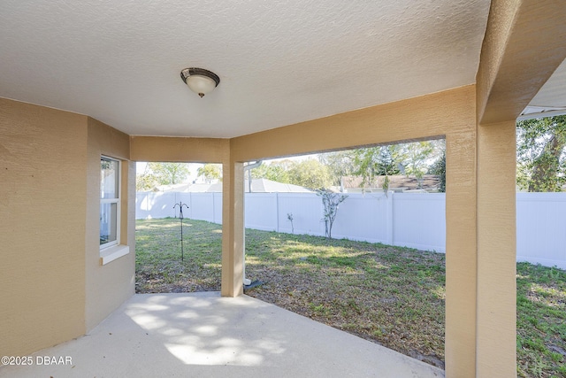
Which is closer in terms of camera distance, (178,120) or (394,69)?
(394,69)

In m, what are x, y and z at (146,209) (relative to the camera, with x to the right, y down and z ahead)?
(-8.94, 1.33, 16.88)

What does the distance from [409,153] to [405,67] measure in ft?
34.0

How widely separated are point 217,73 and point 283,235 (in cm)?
855

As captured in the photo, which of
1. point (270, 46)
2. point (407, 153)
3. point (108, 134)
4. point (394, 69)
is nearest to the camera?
point (270, 46)

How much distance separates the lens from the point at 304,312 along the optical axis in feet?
13.2

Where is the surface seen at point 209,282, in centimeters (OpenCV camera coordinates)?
(-153, 194, 534)

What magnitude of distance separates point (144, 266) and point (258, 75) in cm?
608

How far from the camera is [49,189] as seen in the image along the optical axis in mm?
3020

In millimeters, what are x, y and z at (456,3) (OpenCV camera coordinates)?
(878, -938, 1303)

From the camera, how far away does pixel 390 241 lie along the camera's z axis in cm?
798

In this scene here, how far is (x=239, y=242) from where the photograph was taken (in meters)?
4.63

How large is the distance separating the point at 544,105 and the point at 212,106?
3402 mm

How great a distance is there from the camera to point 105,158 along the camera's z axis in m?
4.03

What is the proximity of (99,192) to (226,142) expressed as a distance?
204 cm

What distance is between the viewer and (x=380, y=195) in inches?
331

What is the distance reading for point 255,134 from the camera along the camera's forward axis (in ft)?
13.6

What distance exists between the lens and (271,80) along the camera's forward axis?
2211 mm

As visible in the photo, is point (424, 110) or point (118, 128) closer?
point (424, 110)

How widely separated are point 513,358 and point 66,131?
4.89 meters

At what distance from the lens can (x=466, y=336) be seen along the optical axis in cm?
233

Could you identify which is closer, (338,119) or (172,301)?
(338,119)

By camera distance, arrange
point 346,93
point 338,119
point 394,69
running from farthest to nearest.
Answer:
1. point 338,119
2. point 346,93
3. point 394,69
